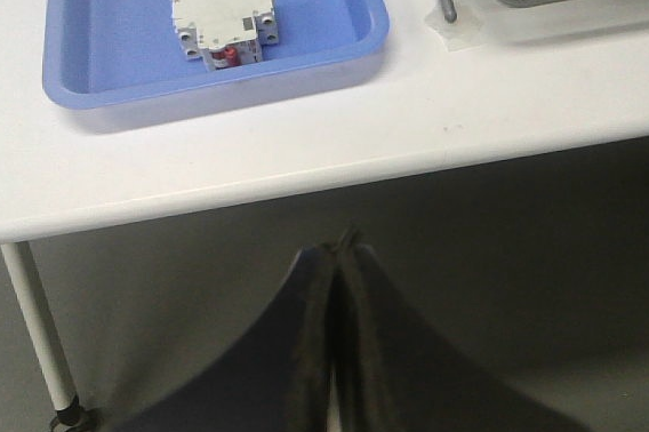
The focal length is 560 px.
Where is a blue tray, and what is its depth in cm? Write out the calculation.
Pixel: (111, 46)
Opposite edges: (48, 7), (384, 7)
Apparent size = 384 − 48 = 336 px
True size ≈ 26.5 cm
Distance from the camera = focal length × true size ÷ apparent size = 560 × 26.5 ÷ 336 = 44.2 cm
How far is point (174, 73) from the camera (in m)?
0.444
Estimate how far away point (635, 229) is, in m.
1.128
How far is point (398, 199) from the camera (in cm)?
118.4
